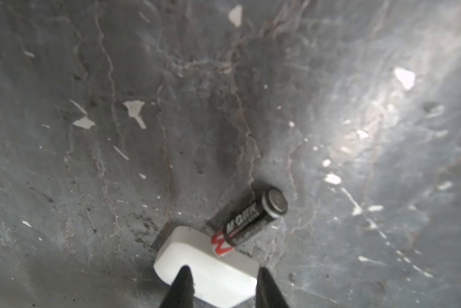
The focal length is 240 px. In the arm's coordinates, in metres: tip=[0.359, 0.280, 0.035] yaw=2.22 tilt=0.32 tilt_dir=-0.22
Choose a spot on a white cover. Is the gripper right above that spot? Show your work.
White cover: pixel (193, 248)
Going straight down, the gripper lands at: (231, 238)
Gap right in the image ~ -0.018 m
Gap up in the image ~ -0.011 m
Image right, in the arm's axes = (cos(yaw), sin(yaw)) = (cos(2.22), sin(2.22)) = (-0.605, 0.797)
Image up, in the arm's axes = (-sin(yaw), cos(yaw)) = (-0.797, -0.605)
Move = gap right * image right + gap up * image up = -0.018 * (-0.605, 0.797) + (-0.011) * (-0.797, -0.605) = (0.020, -0.008) m
Goal = tip + move = (0.359, 0.280) + (0.020, -0.008) = (0.379, 0.272) m
Distance to move = sqrt(0.020**2 + (-0.008)**2) = 0.022 m
Lined up (within 0.02 m)? 0.022 >= 0.02, so no
